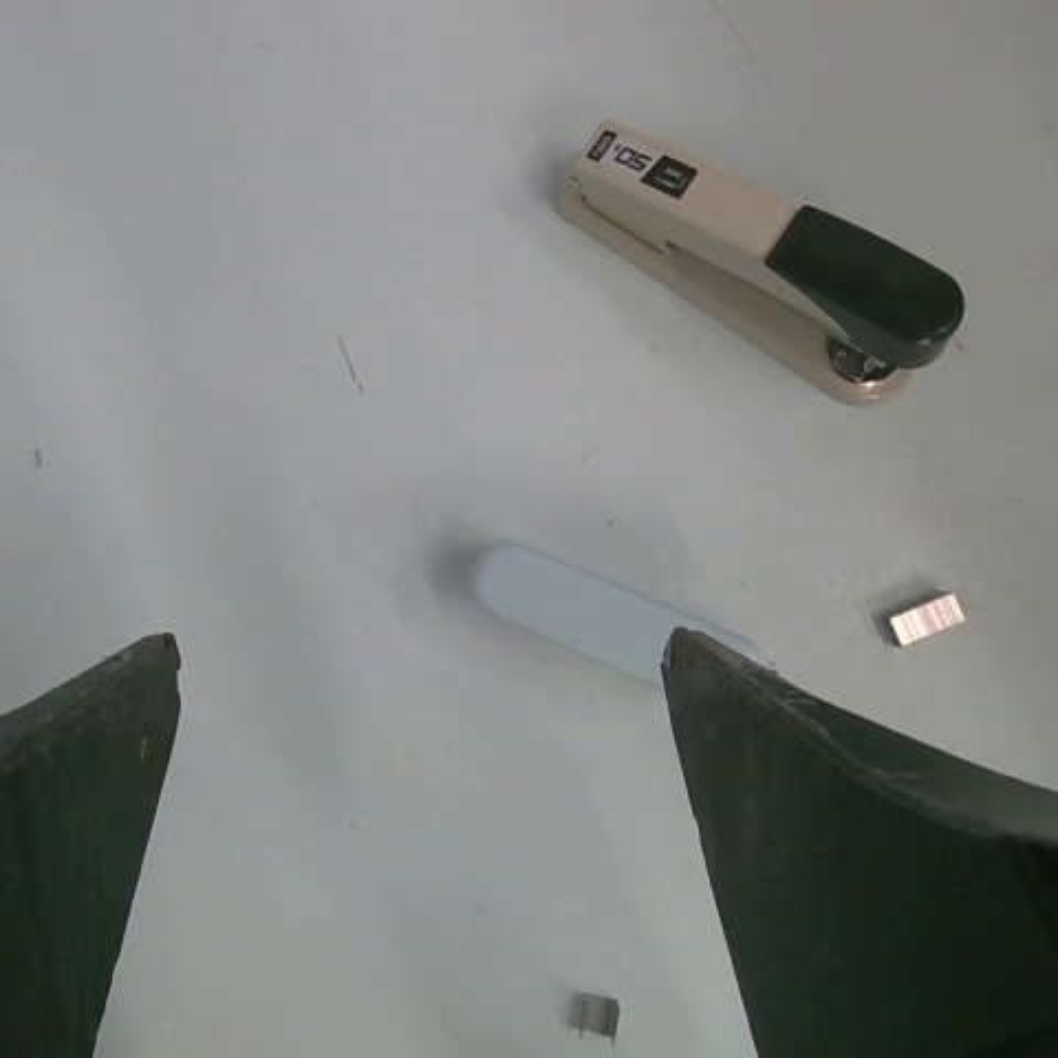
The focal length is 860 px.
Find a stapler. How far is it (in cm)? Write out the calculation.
Position in the image: (851, 309)
Edges: (578, 160), (933, 359)
Span in pixels = √((933 − 578)² + (359 − 160)²) = 407 px
True span ≈ 14.3 cm
Depth = focal length × true span ÷ span in pixels = 860 × 14.3 ÷ 407 = 30.2 cm
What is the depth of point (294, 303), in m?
0.352
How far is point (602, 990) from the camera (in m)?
0.330
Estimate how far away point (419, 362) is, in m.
0.347
